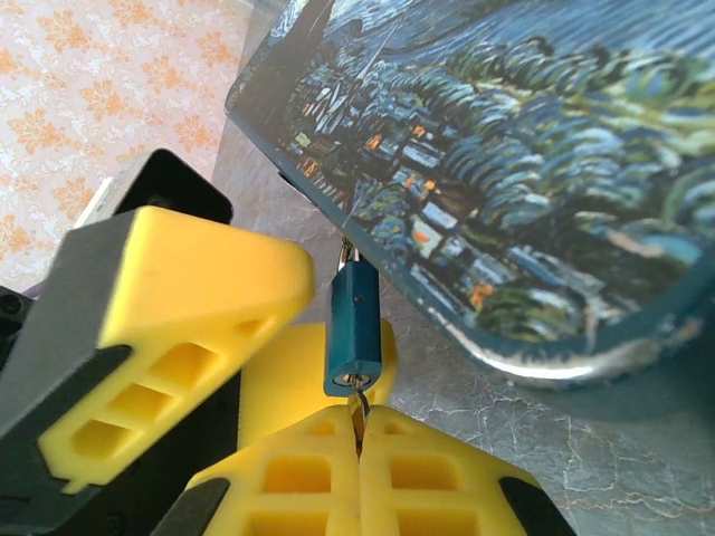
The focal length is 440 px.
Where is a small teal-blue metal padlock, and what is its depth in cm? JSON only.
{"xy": [353, 346], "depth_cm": 8.8}
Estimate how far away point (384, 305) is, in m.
0.227
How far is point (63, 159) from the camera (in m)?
0.584
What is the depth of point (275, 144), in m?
0.106
